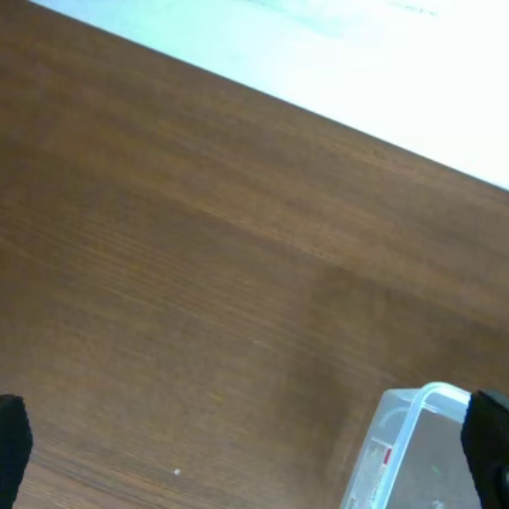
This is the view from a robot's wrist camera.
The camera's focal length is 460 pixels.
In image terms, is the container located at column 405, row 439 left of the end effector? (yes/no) No.
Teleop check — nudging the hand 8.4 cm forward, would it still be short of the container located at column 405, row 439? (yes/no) Yes.
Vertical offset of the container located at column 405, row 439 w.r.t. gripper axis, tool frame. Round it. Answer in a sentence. According to the wrist camera, the container located at column 405, row 439 sits relative to the claw's center line at 19 cm down.
